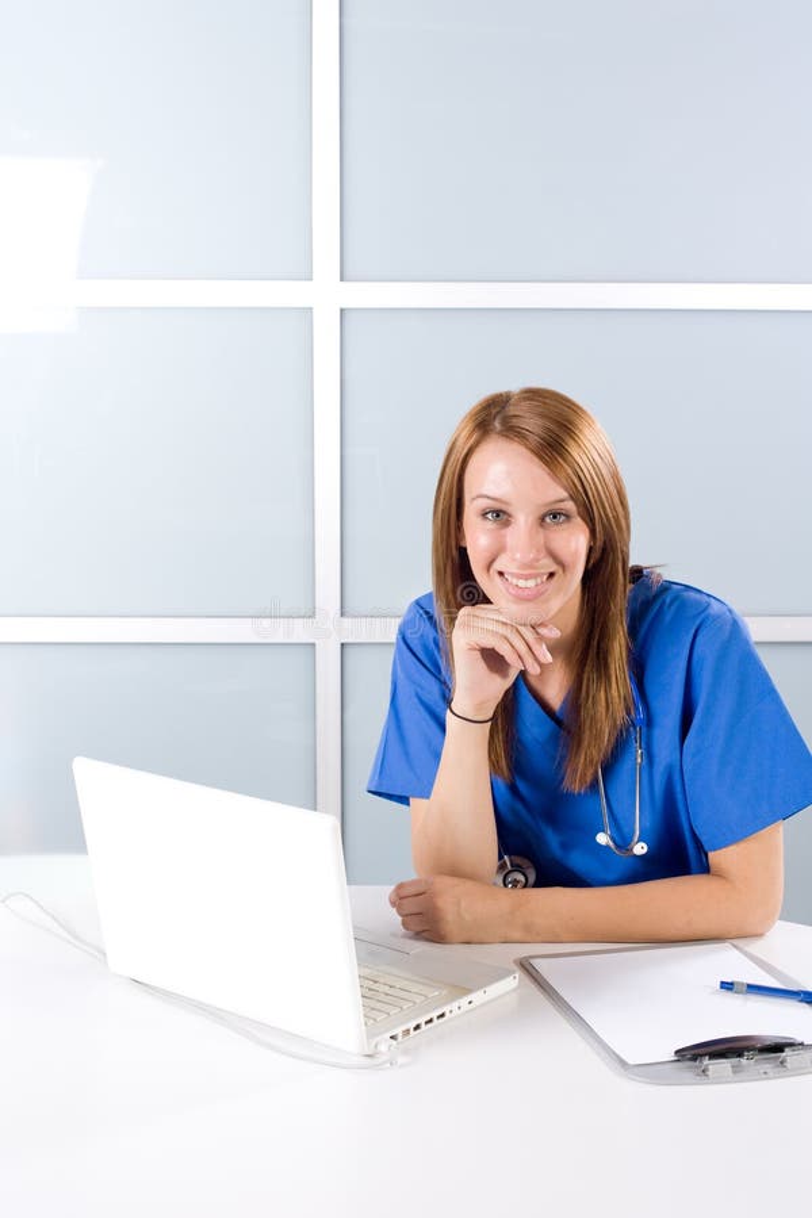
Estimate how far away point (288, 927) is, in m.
1.045
